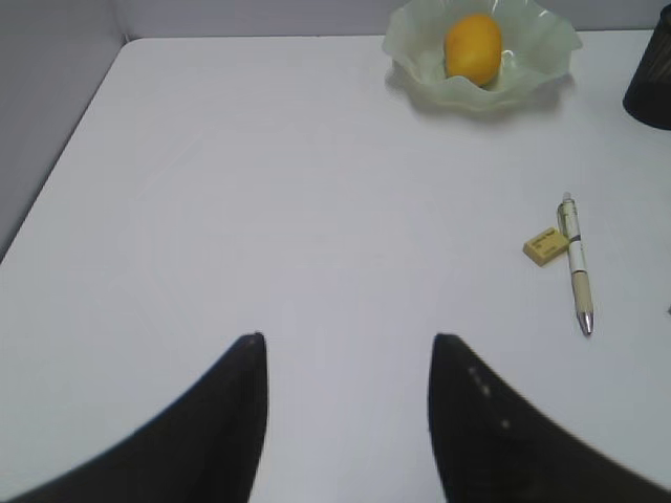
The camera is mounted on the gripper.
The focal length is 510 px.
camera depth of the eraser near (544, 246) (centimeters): 43
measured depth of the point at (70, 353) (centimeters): 39
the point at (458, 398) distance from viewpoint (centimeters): 9
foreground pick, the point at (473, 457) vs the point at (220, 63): point at (473, 457)
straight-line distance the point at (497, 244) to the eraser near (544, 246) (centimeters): 4
